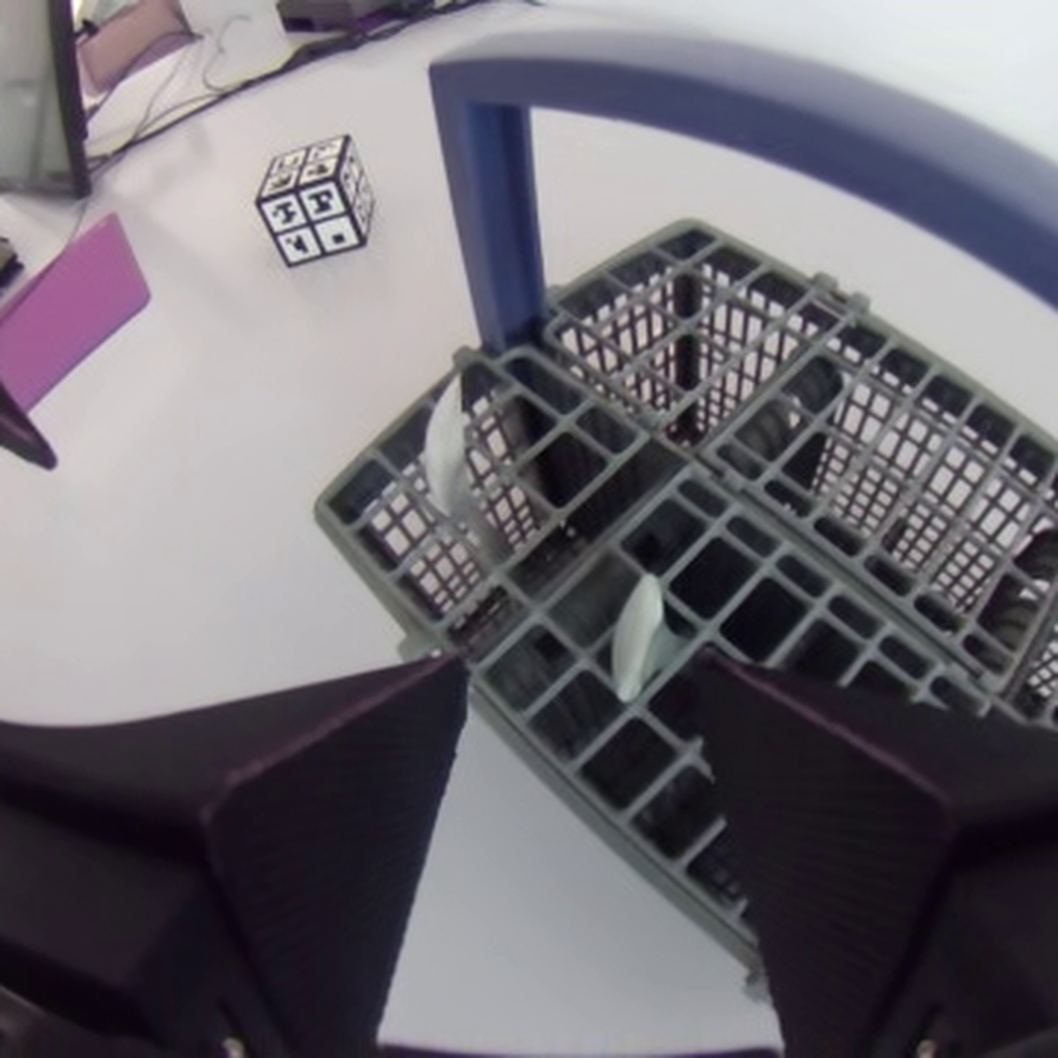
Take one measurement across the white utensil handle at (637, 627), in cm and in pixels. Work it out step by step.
Real size ≈ 2.5 cm
Edges: (618, 693), (653, 575)
Size in pixels = √((653 − 618)² + (693 − 575)²) = 123 px
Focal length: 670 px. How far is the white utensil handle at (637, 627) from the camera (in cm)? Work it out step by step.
Depth = focal length × real size ÷ size in pixels = 670 × 2.5 ÷ 123 = 13.6 cm
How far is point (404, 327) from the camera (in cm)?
36.1
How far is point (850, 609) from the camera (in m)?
0.134
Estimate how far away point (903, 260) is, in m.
0.354
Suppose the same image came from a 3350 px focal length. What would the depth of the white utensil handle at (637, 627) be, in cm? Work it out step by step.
Depth = focal length × real size ÷ size in pixels = 3350 × 2.5 ÷ 123 = 68.1 cm
